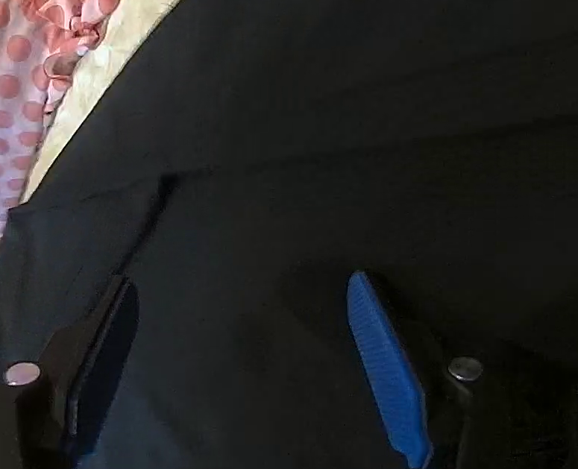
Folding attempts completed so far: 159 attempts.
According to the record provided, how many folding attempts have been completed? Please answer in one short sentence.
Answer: A total of 159 folding attempts have been completed.
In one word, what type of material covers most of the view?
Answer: Fabric
Can you tell if the point at (467, 128) is more than 300 mm away from the camera? Yes or no?
Answer: no
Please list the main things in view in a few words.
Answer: Black cloth, pink polka-dot cloth, gripper fingers
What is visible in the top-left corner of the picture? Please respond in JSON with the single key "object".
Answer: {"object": "pink polka-dot cloth with a ruffle"}
